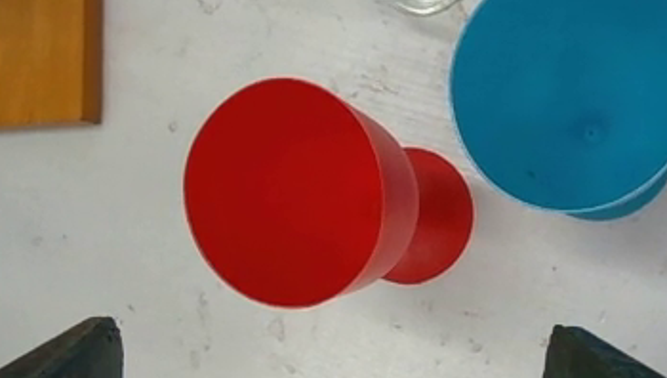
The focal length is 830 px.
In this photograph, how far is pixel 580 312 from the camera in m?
0.421

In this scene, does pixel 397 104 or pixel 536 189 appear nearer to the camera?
pixel 536 189

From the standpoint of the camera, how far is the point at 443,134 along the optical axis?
17.94 inches

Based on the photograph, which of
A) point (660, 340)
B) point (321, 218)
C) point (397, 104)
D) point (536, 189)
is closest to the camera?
point (536, 189)

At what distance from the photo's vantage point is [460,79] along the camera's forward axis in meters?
0.286

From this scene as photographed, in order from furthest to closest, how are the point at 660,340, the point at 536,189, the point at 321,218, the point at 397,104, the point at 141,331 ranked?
the point at 141,331, the point at 397,104, the point at 660,340, the point at 321,218, the point at 536,189

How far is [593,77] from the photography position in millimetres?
278

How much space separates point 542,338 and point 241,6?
0.865 ft

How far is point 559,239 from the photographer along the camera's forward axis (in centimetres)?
42.8

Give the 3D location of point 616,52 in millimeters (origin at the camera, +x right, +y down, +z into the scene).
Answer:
(95, -45, 277)

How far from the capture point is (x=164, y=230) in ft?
1.699

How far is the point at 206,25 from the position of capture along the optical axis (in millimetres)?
518

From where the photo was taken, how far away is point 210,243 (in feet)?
1.037

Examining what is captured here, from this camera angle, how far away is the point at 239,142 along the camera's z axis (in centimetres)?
31.7

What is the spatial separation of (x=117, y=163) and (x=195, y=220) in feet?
0.768

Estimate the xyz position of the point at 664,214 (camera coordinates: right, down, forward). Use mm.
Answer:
(165, 13, 410)

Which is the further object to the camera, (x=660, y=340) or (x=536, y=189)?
(x=660, y=340)

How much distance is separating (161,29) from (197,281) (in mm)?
161

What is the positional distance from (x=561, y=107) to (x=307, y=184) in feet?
0.307

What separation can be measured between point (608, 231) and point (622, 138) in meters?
0.161

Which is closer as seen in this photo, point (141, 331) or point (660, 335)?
point (660, 335)

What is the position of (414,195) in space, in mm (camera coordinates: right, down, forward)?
(33, 3, 338)

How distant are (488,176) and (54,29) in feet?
1.180
